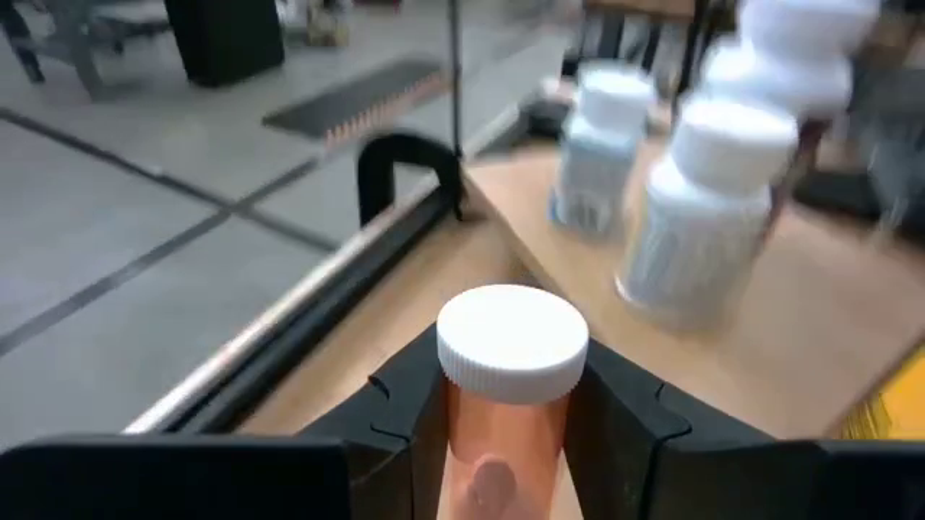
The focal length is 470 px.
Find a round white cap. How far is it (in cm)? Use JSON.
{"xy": [617, 96], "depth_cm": 23.1}
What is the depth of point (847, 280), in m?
0.257
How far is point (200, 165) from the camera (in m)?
2.046
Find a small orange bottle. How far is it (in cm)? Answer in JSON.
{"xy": [512, 331], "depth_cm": 8.5}
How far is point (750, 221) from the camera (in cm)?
18.1
